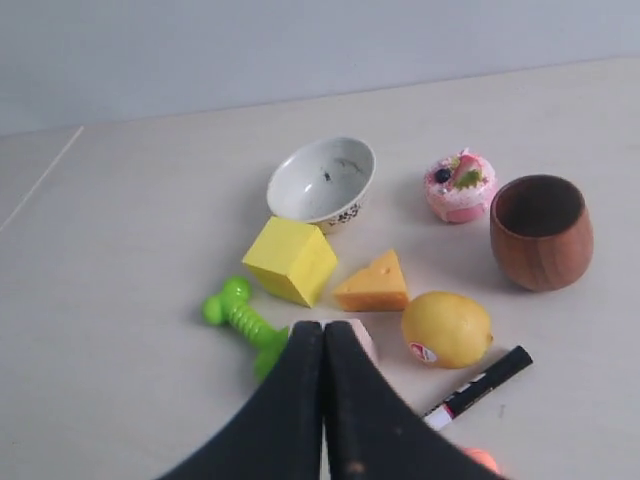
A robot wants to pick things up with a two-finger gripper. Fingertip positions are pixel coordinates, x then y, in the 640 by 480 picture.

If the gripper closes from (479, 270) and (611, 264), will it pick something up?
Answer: No

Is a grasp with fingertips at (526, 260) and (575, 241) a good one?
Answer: No

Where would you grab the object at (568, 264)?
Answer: [[479, 237], [604, 228]]

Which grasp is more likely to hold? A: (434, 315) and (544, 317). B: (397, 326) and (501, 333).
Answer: B

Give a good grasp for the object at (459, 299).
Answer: [[398, 333], [499, 331]]

